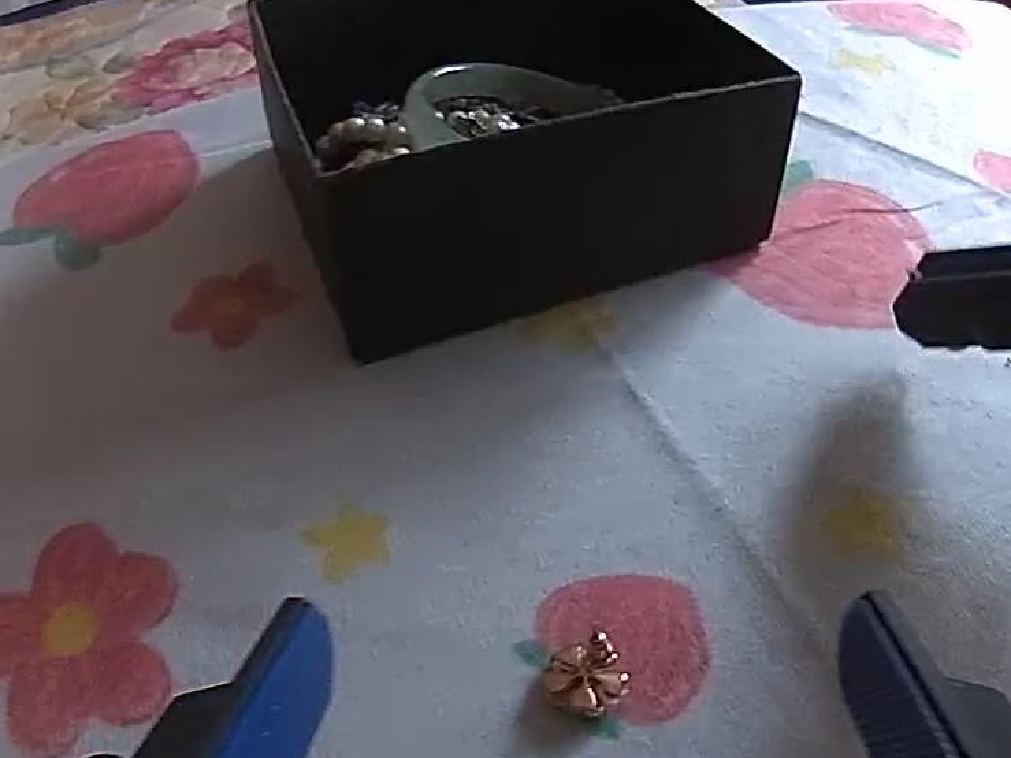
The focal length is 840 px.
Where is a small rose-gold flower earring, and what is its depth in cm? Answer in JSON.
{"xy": [583, 673], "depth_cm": 14.9}
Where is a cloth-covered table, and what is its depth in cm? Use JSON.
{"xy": [452, 485], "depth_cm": 18.3}
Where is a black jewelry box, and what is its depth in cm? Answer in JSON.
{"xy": [538, 170], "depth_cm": 18.8}
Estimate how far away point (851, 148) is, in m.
0.29
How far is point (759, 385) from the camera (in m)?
0.21
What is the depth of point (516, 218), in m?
0.20
